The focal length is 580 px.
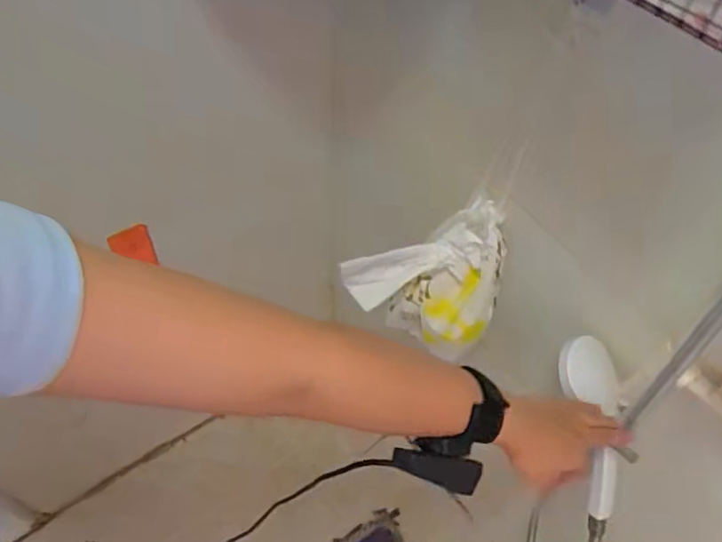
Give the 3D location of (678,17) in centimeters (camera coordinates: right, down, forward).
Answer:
(16.1, -12.9, 29.7)

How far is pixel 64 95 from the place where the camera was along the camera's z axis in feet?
4.126

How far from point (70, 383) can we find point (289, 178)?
949 millimetres

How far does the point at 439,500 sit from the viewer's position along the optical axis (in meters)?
1.328

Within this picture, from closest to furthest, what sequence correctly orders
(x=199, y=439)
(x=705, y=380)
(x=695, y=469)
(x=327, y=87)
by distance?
(x=705, y=380), (x=695, y=469), (x=327, y=87), (x=199, y=439)

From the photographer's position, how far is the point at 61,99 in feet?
4.153

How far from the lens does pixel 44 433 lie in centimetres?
107.6

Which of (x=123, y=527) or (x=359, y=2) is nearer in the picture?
(x=359, y=2)

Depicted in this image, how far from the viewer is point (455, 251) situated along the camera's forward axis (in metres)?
0.691

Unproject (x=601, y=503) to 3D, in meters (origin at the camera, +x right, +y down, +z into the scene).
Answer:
(0.270, 0.260, 0.654)

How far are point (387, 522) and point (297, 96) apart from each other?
0.944 metres

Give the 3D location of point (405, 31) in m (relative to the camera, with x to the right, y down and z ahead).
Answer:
(0.055, -0.295, 0.718)

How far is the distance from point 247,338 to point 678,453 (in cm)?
54.0

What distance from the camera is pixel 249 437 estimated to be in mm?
1406

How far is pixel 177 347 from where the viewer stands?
31.5 cm

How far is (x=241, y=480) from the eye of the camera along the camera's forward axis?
135.8 centimetres

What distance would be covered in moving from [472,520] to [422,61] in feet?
3.248

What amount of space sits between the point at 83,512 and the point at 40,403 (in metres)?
0.328

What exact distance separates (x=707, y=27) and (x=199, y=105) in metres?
1.019

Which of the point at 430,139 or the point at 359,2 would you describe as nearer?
the point at 359,2

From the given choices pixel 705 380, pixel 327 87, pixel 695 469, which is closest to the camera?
pixel 705 380

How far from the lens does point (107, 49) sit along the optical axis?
1.090m

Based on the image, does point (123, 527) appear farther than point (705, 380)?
Yes
